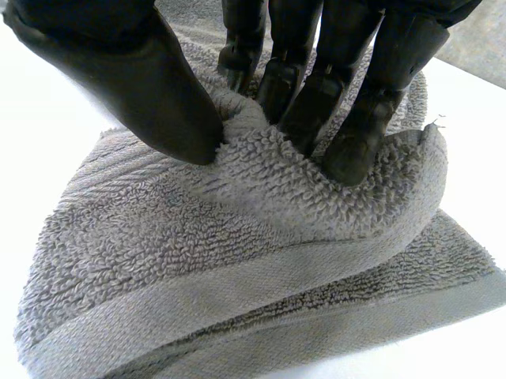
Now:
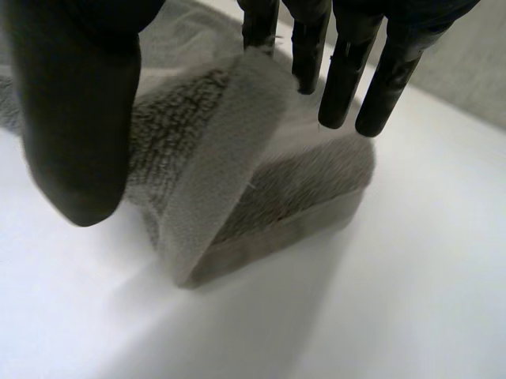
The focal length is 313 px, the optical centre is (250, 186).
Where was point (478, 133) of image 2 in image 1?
out of view
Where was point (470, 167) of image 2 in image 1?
out of view
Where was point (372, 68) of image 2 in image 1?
[503, 90]
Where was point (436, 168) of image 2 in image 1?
out of view
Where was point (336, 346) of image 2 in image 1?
out of view
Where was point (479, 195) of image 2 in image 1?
out of view
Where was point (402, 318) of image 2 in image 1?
out of view
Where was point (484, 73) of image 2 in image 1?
out of view
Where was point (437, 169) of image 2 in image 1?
out of view
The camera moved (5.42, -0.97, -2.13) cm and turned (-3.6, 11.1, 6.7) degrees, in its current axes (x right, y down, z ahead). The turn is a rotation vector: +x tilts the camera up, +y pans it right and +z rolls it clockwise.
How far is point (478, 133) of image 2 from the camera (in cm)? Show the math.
Same point in image 1: out of view, so can't triangulate
Depth ≈ 46.5 cm
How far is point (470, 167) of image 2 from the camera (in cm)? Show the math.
Same point in image 1: out of view, so can't triangulate
Depth ≈ 40.4 cm
